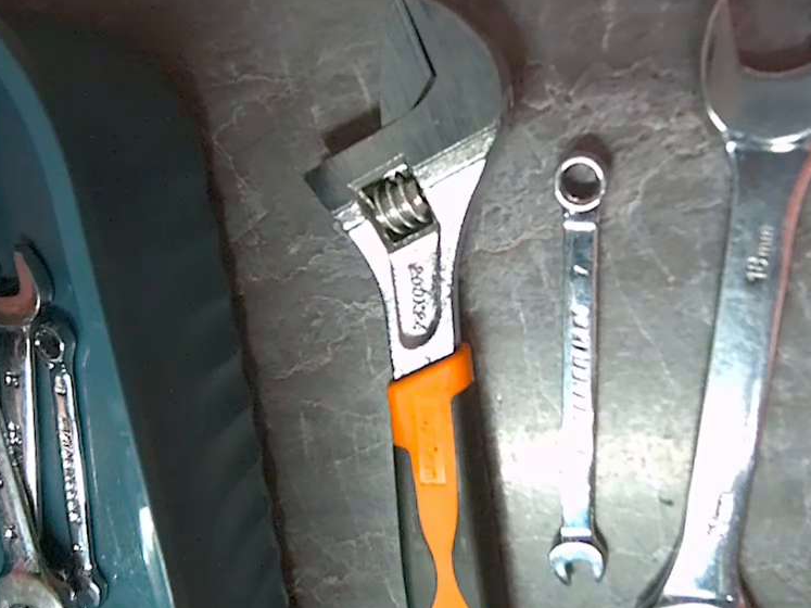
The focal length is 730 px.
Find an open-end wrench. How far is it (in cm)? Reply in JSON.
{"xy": [53, 333], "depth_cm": 23.5}
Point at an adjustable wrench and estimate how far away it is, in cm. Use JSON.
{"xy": [393, 189], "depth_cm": 18.2}
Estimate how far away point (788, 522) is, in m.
0.19
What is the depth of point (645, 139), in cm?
17.4
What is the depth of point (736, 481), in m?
0.18
